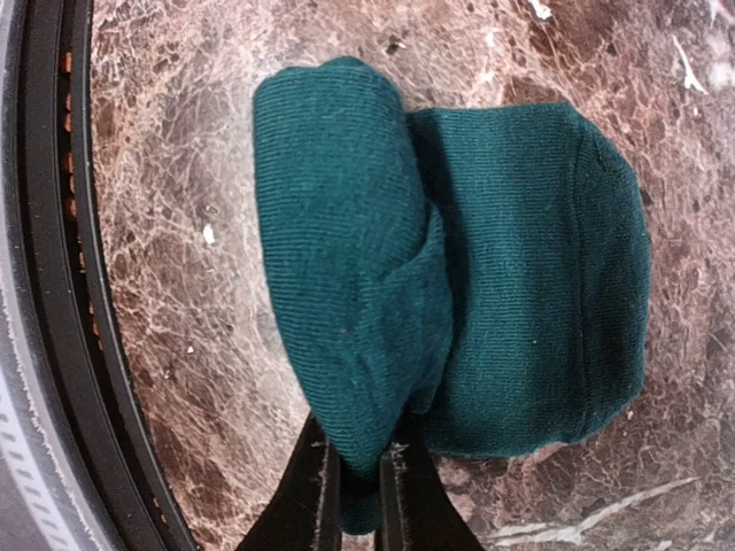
Input: The point at column 643, row 284 further away than the point at column 204, row 426? Format: JSON
Output: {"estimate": false}
Input: Say the depth of the point at column 302, row 207. Measure in centimetres. Format: JSON
Output: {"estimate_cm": 6.3}
Input: Estimate, in the real 3D scene, the distance from the point at column 204, row 426 to the point at column 340, row 476. Measure in centimetres. Format: JSON
Output: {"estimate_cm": 6.5}
Input: What's the range from the camera to the point at column 340, row 476? Measure in centimetres. Format: JSON
Output: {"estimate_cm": 6.3}
Input: What depth does the camera see the point at column 602, row 388 at? Measure in centimetres. Format: JSON
Output: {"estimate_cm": 8.1}
Input: What distance is the point at column 237, row 38 from the camera at? Measure in centimetres. Format: JSON
Output: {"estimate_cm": 9.1}
Input: Could you check if the point at column 296, row 315 is closer to the camera than 20 cm? Format: JSON
Output: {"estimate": true}
Input: how far away is the point at column 602, row 388 from the point at column 296, row 315
Measure in centimetres. Format: JSON
Output: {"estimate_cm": 7.5}
